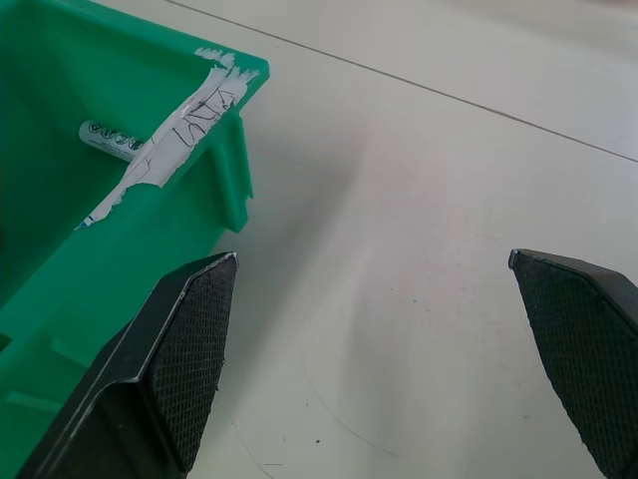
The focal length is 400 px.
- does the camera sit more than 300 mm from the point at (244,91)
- No
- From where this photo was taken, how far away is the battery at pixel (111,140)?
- 198 mm
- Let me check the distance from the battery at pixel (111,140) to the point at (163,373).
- 173 mm
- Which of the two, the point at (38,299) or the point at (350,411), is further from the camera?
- The point at (350,411)
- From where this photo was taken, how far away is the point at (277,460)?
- 142 mm
